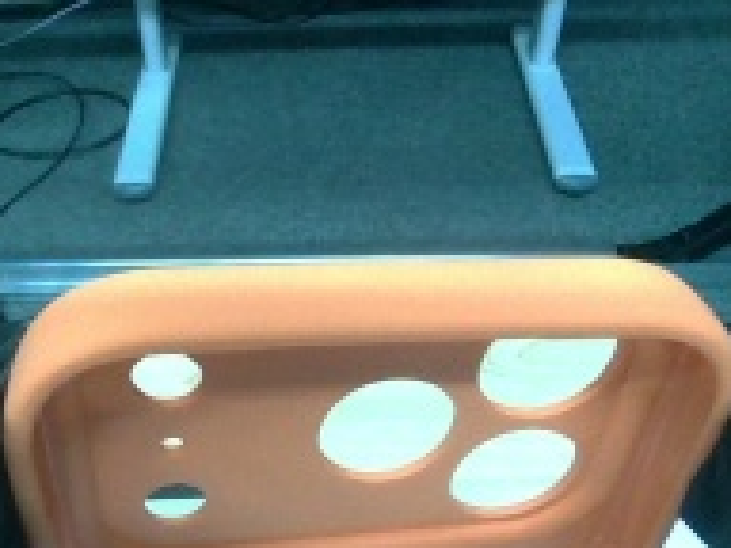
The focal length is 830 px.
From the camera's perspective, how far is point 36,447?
72 millimetres

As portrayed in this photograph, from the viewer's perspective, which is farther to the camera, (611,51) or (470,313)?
(611,51)

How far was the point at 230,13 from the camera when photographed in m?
1.83

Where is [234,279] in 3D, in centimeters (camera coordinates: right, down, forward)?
(-1.2, 0.1, 7.3)

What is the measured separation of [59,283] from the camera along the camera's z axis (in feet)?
4.09

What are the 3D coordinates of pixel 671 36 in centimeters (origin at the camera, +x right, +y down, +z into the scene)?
(62.8, -49.0, 181.7)

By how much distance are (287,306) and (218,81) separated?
5.408 feet

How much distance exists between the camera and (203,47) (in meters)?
1.73

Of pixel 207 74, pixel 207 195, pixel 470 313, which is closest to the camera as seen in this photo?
pixel 470 313

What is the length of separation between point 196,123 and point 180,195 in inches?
8.17

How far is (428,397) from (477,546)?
258 mm

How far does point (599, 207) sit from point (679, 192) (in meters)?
0.15

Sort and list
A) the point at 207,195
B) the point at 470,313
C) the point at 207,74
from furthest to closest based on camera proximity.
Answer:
the point at 207,74, the point at 207,195, the point at 470,313

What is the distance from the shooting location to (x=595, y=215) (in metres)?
1.41

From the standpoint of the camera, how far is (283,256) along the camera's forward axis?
1307mm

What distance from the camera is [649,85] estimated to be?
1687 mm

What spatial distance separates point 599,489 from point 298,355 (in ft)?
0.13

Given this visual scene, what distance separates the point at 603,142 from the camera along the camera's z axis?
1551 mm

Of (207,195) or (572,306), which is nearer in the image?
(572,306)

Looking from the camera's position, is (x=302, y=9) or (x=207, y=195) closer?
(x=207, y=195)

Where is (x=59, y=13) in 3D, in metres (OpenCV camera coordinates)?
(-0.679, -0.577, 1.805)

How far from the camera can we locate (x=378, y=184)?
1442 mm

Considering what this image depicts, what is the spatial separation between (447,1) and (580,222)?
28.72 inches
